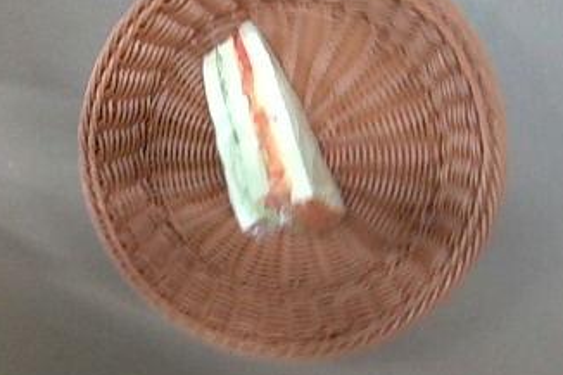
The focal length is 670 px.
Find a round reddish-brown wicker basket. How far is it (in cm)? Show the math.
Position in the image: (385, 64)
Opposite edges: (82, 147), (505, 147)
Apparent size = 505 − 82 = 423 px
Actual size ≈ 28.8 cm
Distance = focal length × actual size ÷ apparent size = 670 × 28.8 ÷ 423 = 45.6 cm
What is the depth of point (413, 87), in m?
0.468
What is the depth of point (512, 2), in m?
0.453
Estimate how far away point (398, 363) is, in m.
0.545
